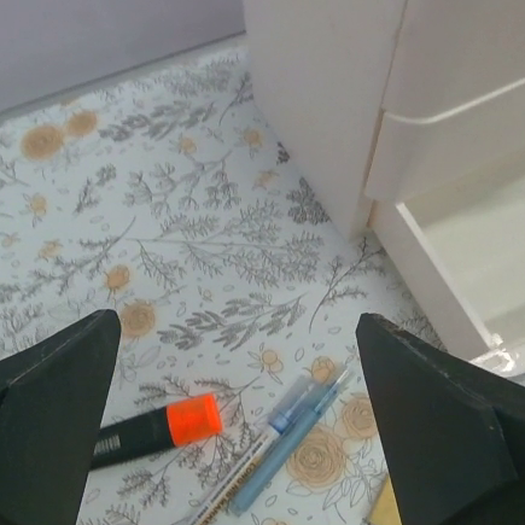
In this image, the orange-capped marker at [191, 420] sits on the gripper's left.
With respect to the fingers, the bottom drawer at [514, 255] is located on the right.
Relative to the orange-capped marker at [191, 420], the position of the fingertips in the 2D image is higher.
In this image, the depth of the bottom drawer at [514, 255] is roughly 34.8 cm.
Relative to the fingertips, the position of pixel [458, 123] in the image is higher.
